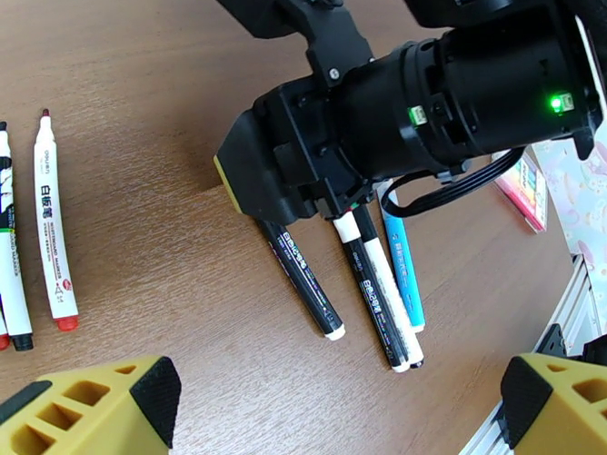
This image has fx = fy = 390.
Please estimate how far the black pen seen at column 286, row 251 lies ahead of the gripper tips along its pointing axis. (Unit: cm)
About 14.2 cm along the axis.
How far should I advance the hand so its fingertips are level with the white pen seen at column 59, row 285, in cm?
5.5 cm from the fingertips.
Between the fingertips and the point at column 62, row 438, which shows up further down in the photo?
In the photo, the point at column 62, row 438 appears further down.
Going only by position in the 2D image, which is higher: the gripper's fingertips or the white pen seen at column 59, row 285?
In the 2D image, the white pen seen at column 59, row 285 appears higher than the gripper's fingertips.
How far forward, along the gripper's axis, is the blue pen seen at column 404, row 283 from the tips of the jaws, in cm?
Approx. 17.7 cm.
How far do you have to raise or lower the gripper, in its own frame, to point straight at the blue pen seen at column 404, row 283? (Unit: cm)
The gripper's vertical error to the blue pen seen at column 404, row 283, expressed in its own frame, is 12.2 cm down.
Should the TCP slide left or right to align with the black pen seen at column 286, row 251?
left
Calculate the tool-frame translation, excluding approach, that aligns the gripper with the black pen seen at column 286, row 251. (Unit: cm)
The in-plane displacement from the gripper axis to the black pen seen at column 286, row 251 amounts to 3.9 cm to the left and 6.3 cm down.
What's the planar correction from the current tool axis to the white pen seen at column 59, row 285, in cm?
In the gripper's frame, pointing the fingers straight at the white pen seen at column 59, row 285 calls for a shift of 15.2 cm to the left and 3.0 cm down.
